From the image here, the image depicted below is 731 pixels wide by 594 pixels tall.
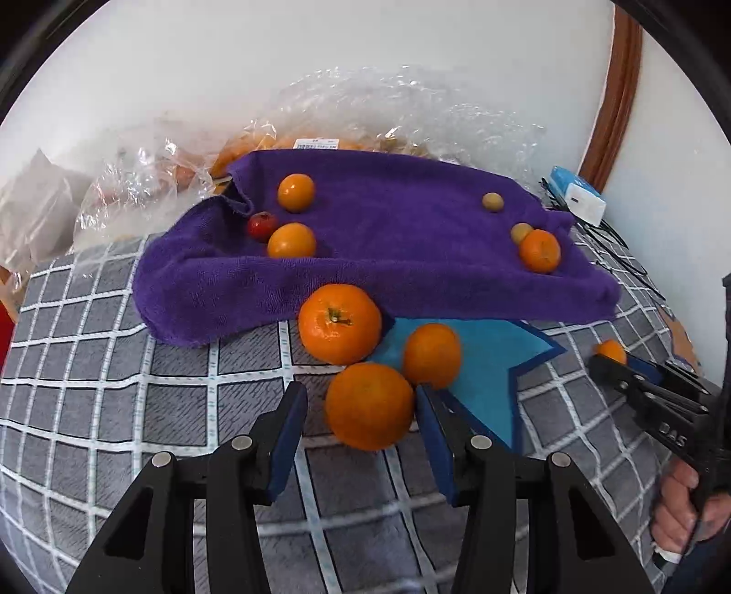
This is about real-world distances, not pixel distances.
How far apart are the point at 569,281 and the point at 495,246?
0.274ft

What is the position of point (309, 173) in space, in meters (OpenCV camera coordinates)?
(-0.056, -0.155, 0.271)

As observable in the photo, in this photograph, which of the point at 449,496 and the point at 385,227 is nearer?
the point at 449,496

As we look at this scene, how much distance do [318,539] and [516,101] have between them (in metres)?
0.638

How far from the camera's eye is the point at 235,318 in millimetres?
142

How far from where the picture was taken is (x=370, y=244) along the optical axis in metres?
0.212

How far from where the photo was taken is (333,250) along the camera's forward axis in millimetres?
202

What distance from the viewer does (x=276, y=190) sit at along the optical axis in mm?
251

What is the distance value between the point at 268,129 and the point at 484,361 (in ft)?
1.186

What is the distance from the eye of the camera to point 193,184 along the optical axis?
21.7cm

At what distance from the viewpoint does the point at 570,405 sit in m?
0.142

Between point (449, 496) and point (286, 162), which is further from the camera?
point (286, 162)

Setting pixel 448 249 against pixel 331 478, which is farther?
pixel 448 249

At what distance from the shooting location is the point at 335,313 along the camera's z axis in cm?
12.9

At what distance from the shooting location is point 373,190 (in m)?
0.276

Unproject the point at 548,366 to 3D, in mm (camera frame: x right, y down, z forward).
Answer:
(129, 34, 162)

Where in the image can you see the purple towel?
[389,238]

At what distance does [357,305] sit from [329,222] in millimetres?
122
